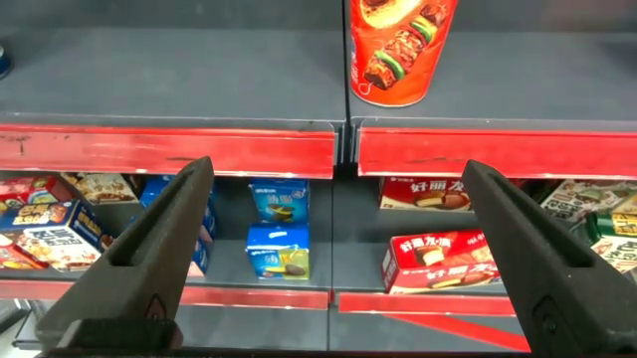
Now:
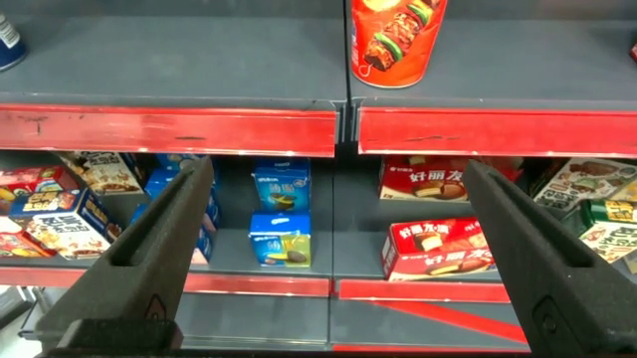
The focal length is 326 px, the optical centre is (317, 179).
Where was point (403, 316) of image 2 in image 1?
[404, 325]
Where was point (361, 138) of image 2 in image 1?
[361, 160]
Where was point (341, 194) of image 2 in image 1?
[341, 204]
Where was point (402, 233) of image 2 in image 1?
[403, 246]
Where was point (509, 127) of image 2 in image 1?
[516, 149]
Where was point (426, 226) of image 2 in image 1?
[428, 239]
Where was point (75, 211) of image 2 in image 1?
[66, 224]
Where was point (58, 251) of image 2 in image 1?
[50, 263]
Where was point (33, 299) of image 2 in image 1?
[28, 307]
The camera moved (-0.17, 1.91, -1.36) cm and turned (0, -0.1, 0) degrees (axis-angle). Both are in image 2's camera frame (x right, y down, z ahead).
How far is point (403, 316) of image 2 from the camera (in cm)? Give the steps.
Same point in image 1: (404, 325)
Lens distortion: small
Corrected for the turn = (404, 325) rotated by (0, 0.1, 0) degrees = (405, 325)
Parallax in y = 325 − 316 = 9 px, too small to triangulate
Depth by eye ≈ 87.8 cm
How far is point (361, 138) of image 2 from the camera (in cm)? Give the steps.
Same point in image 1: (361, 160)
Lens distortion: small
Corrected for the turn = (361, 160) rotated by (0, 0.1, 0) degrees = (362, 160)
Parallax in y = 160 − 138 = 22 px
Pixels from centre = 160 − 179 = -19 px
Depth = (focal length × move down − pixels from centre × move ahead) ÷ parallax = (326 × 1.91 − (-19) × (-1.36)) ÷ 22 = (622.66 − 25.84) ÷ 22 = 596.82 ÷ 22 = 27.1 cm
